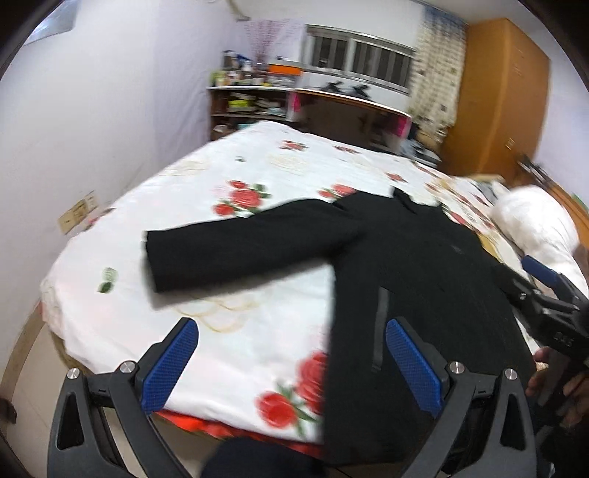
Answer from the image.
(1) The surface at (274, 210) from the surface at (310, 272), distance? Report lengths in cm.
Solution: Around 17.1 centimetres, point to point.
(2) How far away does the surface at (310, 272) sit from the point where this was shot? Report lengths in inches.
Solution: It's about 16.6 inches away.
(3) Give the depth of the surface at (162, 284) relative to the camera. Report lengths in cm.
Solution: 29.3 centimetres or so.
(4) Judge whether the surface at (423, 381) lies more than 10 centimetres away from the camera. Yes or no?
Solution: no
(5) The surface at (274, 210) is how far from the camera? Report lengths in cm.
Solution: I'd estimate 50.0 centimetres.
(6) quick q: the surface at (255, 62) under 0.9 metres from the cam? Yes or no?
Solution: no
